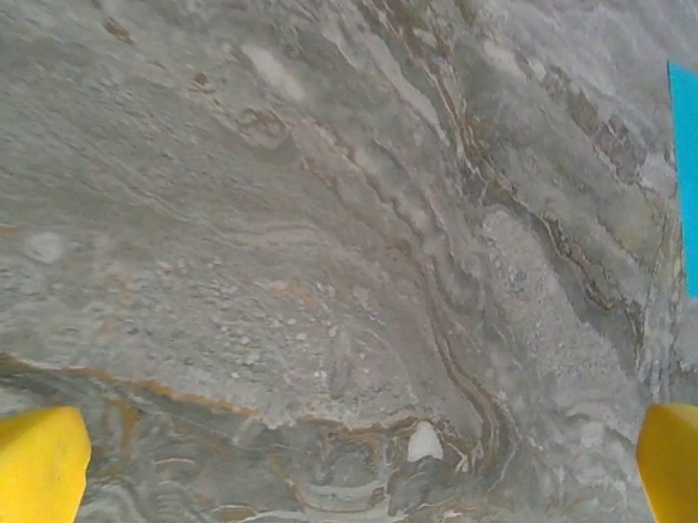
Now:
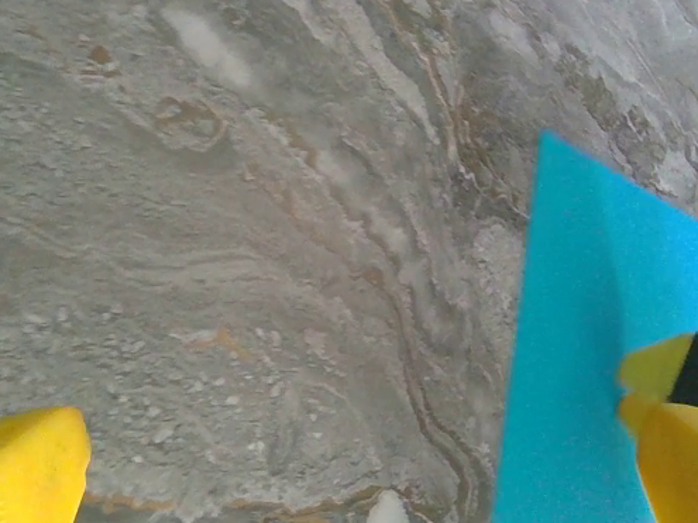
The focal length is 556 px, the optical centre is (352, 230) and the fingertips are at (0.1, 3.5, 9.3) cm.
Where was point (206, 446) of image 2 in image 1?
[283, 370]
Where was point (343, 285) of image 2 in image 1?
[380, 252]
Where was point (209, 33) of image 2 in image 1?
[274, 61]
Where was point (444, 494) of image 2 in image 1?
[471, 430]
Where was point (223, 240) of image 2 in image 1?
[290, 213]
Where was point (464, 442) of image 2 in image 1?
[484, 389]
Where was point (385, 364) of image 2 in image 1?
[416, 318]
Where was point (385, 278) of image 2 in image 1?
[412, 249]
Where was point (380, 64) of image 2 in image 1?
[399, 83]
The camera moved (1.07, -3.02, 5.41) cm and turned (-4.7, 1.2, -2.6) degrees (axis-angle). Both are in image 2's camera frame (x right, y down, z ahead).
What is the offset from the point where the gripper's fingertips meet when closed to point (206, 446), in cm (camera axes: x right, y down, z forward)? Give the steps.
In image 1: (283, 370)
Lens distortion: small
With the camera's turn undone = (283, 370) rotated by (4.7, -1.2, 2.6) degrees = (267, 319)
Disparity in y = 319 - 446 = -127 px
Pixels from centre = 319 - 230 = 89 px
Depth = (focal length * move down - pixels from centre * move ahead) / disparity = (556 * (-3.02) - 89 * 5.41) / (-127) = (-1679.12 - 481.49) / (-127) = -2160.61 / (-127) = 17.0 cm
Right of the camera = (x - centre x) * depth / focal length = (206 - 352) * 17.0 / 556 = -4.5 cm
Down from the camera = (y - centre y) * depth / focal length = (446 - 230) * 17.0 / 556 = 6.6 cm
From the fingertips = (right, down, depth) - fingertips = (-4.5, 6.6, 17.0) - (0.1, 3.5, 9.3) = (-4.6, 3.1, 7.7) cm
Would the fingertips close on that exact spot? no
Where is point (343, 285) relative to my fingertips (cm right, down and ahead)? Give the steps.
In image 1: (380, 252)
Lens distortion: small
With the camera's turn undone = (380, 252) rotated by (4.7, -1.2, 2.6) degrees = (368, 207)
Disparity in y = 207 - 285 = -78 px
Pixels from centre = 207 - 230 = -23 px
Depth = (focal length * move down - pixels from centre * move ahead) / disparity = (556 * (-3.02) - (-23) * 5.41) / (-78) = (-1679.12 - (-124.43)) / (-78) = -1554.69 / (-78) = 19.9 cm
Right of the camera = (x - centre x) * depth / focal length = (343 - 352) * 19.9 / 556 = -0.3 cm
Down from the camera = (y - centre y) * depth / focal length = (285 - 230) * 19.9 / 556 = 2.0 cm
From the fingertips = (right, down, depth) - fingertips = (-0.3, 2.0, 19.9) - (0.1, 3.5, 9.3) = (-0.4, -1.5, 10.6) cm
Would the fingertips close on that exact spot? no
